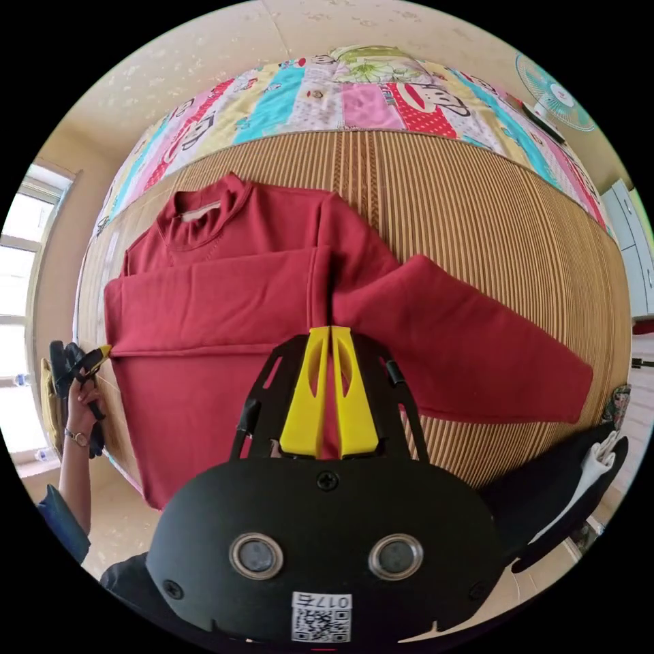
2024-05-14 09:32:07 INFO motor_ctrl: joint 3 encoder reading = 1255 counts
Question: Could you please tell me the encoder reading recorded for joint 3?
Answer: 1255 counts

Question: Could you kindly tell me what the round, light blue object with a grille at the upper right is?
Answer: It is an electric fan.

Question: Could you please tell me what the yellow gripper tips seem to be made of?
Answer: They seem to be made of plastic.

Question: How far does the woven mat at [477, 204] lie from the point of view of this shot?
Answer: It's about 15.9 cm away.

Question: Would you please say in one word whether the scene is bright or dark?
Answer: Bright

